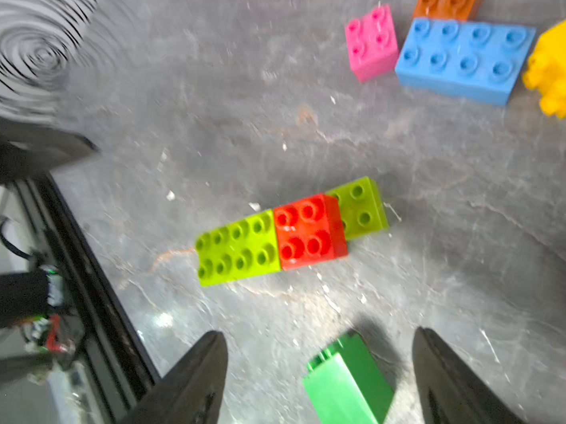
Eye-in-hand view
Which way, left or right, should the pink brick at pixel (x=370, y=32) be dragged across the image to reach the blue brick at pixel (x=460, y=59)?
Right.

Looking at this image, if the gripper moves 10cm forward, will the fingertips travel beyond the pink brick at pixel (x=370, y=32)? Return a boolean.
False

